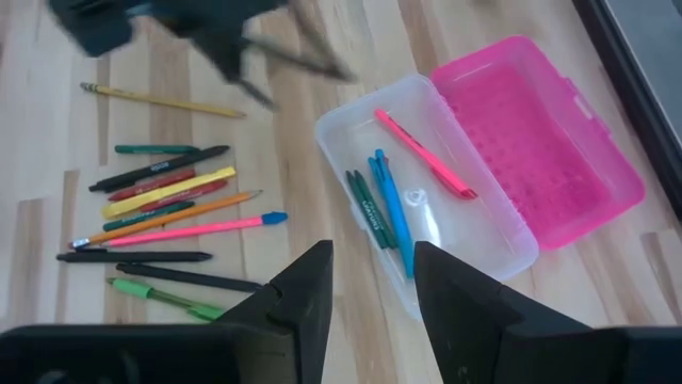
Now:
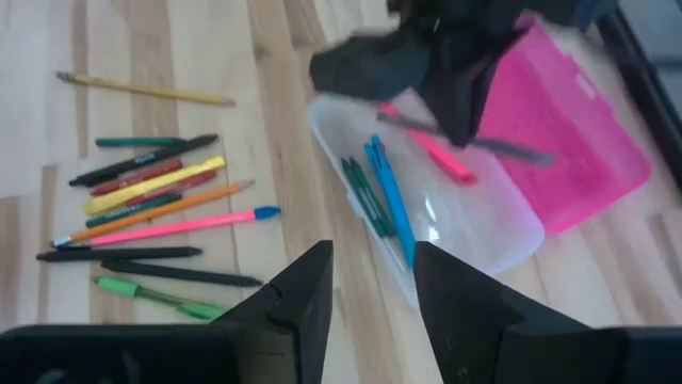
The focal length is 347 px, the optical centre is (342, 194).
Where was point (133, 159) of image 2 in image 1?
[149, 167]
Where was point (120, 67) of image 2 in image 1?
[140, 80]
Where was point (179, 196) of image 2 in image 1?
[191, 203]
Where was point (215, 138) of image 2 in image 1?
[227, 148]
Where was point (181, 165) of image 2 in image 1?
[194, 174]
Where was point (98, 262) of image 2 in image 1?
[113, 265]
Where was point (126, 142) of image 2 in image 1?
[143, 150]
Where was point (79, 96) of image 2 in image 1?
[101, 106]
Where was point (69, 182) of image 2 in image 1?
[89, 188]
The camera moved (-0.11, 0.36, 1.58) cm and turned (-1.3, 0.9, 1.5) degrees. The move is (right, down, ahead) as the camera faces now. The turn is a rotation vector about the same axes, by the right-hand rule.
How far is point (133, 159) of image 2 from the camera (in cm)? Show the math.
Same point in image 1: (149, 167)
Lens distortion: small
With the camera's turn undone = (149, 167) rotated by (1.3, -0.9, -1.5) degrees = (141, 164)
Disparity in x = 141 - 133 = 8 px, too small to triangulate
Depth ~ 33.4 cm
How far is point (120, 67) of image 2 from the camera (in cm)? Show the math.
Same point in image 1: (140, 80)
Lens distortion: small
With the camera's turn undone = (140, 80) rotated by (1.3, -0.9, -1.5) degrees = (128, 76)
Disparity in y = 76 - 67 = 9 px, too small to triangulate
Depth ~ 37.2 cm
